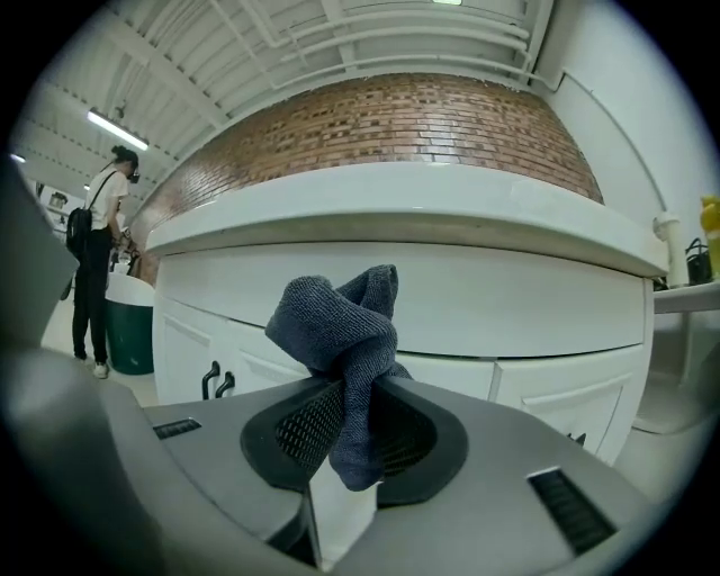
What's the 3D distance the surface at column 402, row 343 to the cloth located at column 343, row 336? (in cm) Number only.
6.7
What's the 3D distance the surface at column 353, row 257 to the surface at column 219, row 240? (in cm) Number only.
18.4
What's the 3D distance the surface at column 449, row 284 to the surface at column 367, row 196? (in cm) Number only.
9.4
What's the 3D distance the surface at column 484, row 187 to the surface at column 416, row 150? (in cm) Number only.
89.2
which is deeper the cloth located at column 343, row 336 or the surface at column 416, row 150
surface at column 416, row 150
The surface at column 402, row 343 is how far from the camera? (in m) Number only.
0.132
